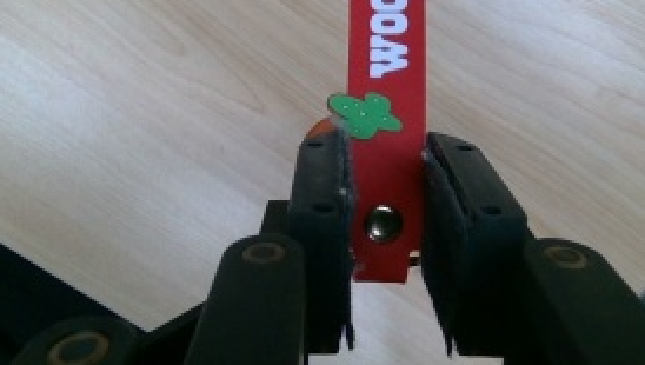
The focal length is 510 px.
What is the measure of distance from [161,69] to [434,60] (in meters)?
0.137

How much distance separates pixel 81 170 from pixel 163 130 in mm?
47

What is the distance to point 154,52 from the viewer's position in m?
0.254

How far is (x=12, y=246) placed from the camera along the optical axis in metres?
0.273

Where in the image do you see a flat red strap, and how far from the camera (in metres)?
[387, 52], 0.094 metres

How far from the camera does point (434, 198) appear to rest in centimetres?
8.9

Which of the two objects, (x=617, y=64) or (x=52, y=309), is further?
(x=52, y=309)

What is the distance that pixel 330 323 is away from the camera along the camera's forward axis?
0.263ft

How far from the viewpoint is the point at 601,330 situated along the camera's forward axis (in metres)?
0.057

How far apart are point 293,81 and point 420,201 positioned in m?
0.175

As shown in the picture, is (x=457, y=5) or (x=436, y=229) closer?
(x=436, y=229)

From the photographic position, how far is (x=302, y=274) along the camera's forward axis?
0.069 meters

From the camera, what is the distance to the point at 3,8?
249 mm

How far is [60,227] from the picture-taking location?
27.1 cm

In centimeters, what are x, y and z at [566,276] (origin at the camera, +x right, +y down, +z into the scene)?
(3.2, 1.2, 6.7)

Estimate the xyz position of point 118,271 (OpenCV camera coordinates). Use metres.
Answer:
(-0.107, 0.047, 0.277)

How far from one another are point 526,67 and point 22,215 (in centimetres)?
27.1

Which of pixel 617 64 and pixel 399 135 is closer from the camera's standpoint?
pixel 399 135
